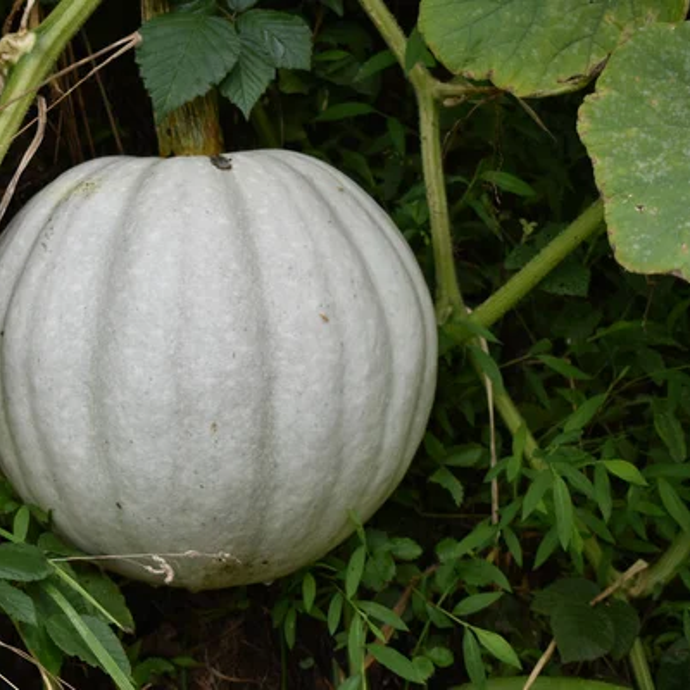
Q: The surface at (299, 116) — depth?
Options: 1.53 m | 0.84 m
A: 1.53 m
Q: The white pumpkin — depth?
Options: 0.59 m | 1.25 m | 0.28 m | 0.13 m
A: 1.25 m
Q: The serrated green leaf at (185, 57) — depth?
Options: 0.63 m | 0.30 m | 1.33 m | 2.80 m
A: 1.33 m
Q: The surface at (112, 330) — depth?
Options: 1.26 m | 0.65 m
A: 1.26 m
